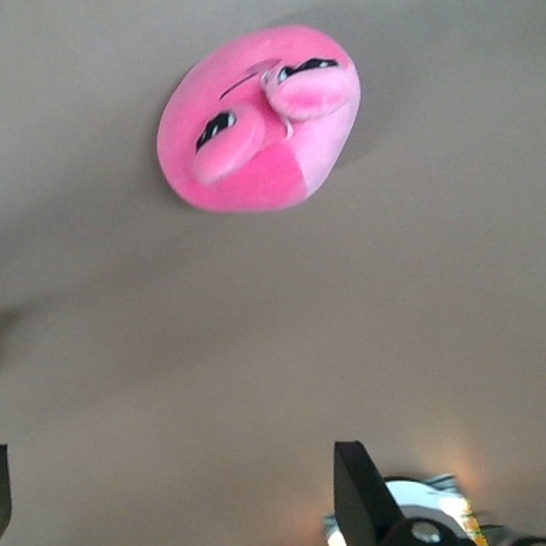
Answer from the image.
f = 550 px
How far must the jaws travel forward to reach the level of the pink toy seen at (255, 120) in cm? No need to be exact. Just the number.
23
What would it take, sideways and vertically, for the arm to point at the pink toy seen at (255, 120) in cm? No need to be exact.
5 right / 12 up
